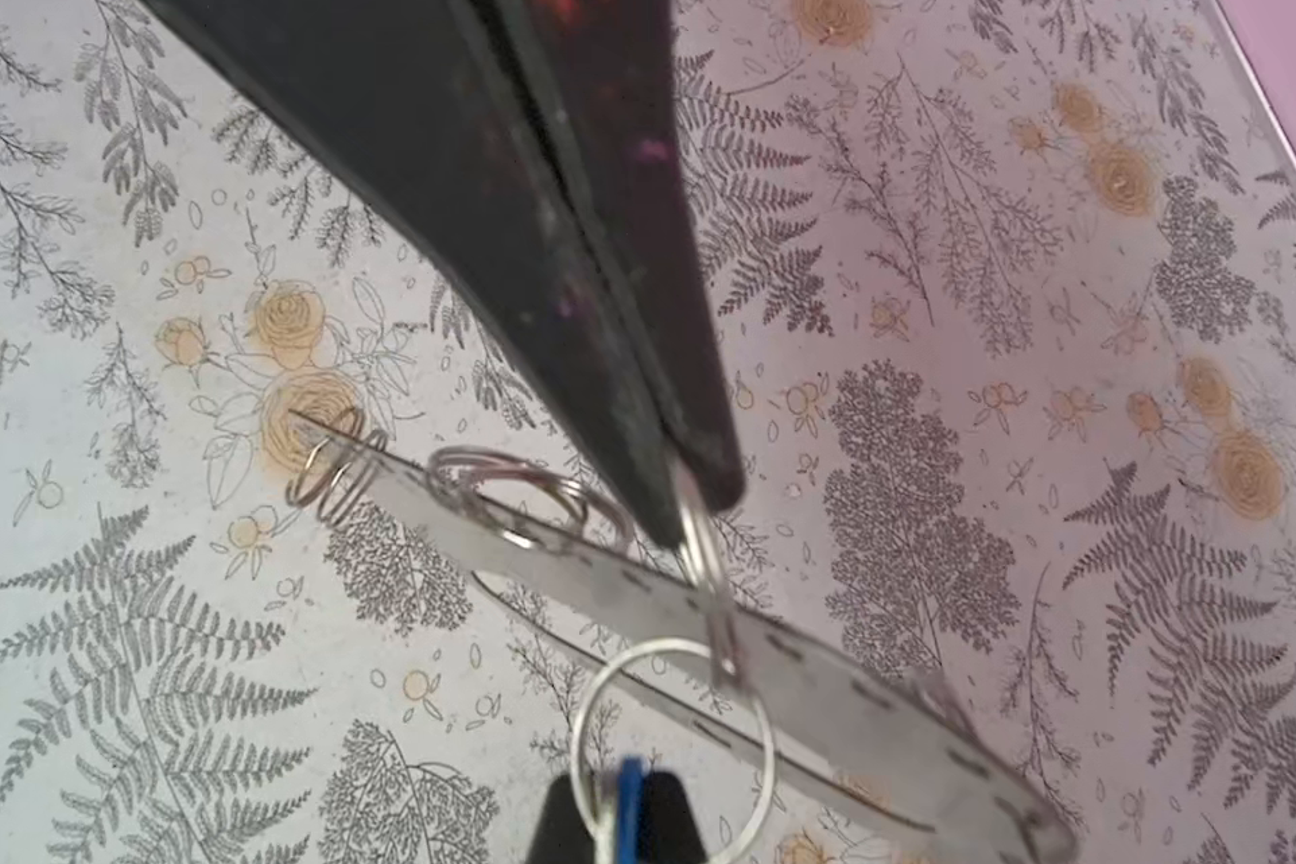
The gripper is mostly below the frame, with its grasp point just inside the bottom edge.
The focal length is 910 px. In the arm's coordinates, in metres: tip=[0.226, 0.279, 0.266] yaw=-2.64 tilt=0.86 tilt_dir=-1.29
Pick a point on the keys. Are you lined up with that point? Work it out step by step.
Keys: pixel (629, 848)
Spot straight below the gripper: (438, 726)
Gap right in the image: about -0.001 m
Gap up in the image: about 0.000 m
Image right, in the arm's axes = (cos(yaw), sin(yaw)) = (cos(-2.64), sin(-2.64)) = (-0.877, -0.481)
Image up, in the arm's axes = (-sin(yaw), cos(yaw)) = (0.481, -0.877)
Move = gap right * image right + gap up * image up = -0.001 * (-0.877, -0.481) + 0.000 * (0.481, -0.877) = (0.001, 0.000) m
Goal = tip + move = (0.226, 0.279) + (0.001, 0.000) = (0.227, 0.279) m
Length of the move = sqrt(0.001^2 + 0.000^2) = 0.001 m
Lined up (within 0.02 m)? 0.001 < 0.02, so yes
